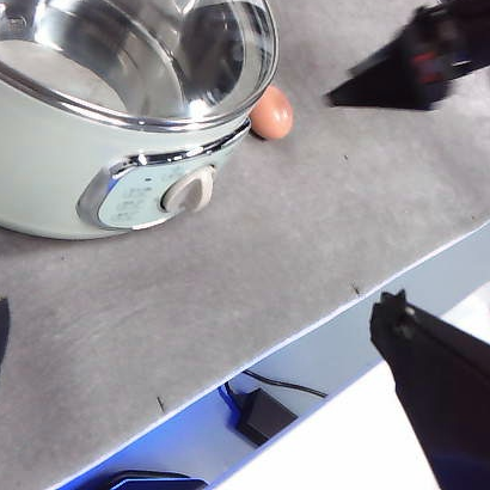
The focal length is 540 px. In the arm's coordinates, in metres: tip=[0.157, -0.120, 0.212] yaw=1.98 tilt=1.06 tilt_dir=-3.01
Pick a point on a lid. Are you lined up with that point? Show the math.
Lid: at (165, 44)
Spot straight below the gripper: (17, 473)
Error right in the picture ≈ 0.041 m
Error up in the picture ≈ 0.282 m
Picture right, in the arm's axes = (cos(yaw), sin(yaw)) = (cos(1.98), sin(1.98)) = (-0.398, 0.917)
Picture up, in the arm's axes = (-sin(yaw), cos(yaw)) = (-0.917, -0.398)
Move = error right × picture right + error up × picture up = 0.041 × (-0.398, 0.917) + 0.282 × (-0.917, -0.398) = (-0.275, -0.075) m
Target = tip + move = (0.157, -0.120) + (-0.275, -0.075) = (-0.118, -0.195) m
Length of the move = √((-0.275)² + (-0.075)²) = 0.285 m
Lined up (within 0.02 m)? 0.285 ≥ 0.02, so no
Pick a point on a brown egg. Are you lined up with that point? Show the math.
Brown egg: at (271, 116)
Spot straight below the gripper: (17, 473)
Error right in the picture ≈ 0.176 m
Error up in the picture ≈ 0.321 m
Picture right, in the arm's axes = (cos(yaw), sin(yaw)) = (cos(1.98), sin(1.98)) = (-0.398, 0.917)
Picture up, in the arm's axes = (-sin(yaw), cos(yaw)) = (-0.917, -0.398)
Move = error right × picture right + error up × picture up = 0.176 × (-0.398, 0.917) + 0.321 × (-0.917, -0.398) = (-0.364, 0.034) m
Target = tip + move = (0.157, -0.120) + (-0.364, 0.034) = (-0.207, -0.086) m
Length of the move = √((-0.364)² + 0.034²) = 0.366 m
Lined up (within 0.02 m)? 0.366 ≥ 0.02, so no
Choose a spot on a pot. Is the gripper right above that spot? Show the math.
Pot: at (63, 72)
Spot straight below the gripper: (17, 473)
Error right in the picture ≈ -0.022 m (measured in the arm's xy plane; from this camera angle, the point appears right of the landing spot)
Error up in the picture ≈ 0.282 m
Picture right, in the arm's axes = (cos(yaw), sin(yaw)) = (cos(1.98), sin(1.98)) = (-0.398, 0.917)
Picture up, in the arm's axes = (-sin(yaw), cos(yaw)) = (-0.917, -0.398)
Move = error right × picture right + error up × picture up = -0.022 × (-0.398, 0.917) + 0.282 × (-0.917, -0.398) = (-0.250, -0.132) m
Target = tip + move = (0.157, -0.120) + (-0.250, -0.132) = (-0.093, -0.252) m
Length of the move = √((-0.250)² + (-0.132)²) = 0.283 m
Lined up (within 0.02 m)? 0.283 ≥ 0.02, so no
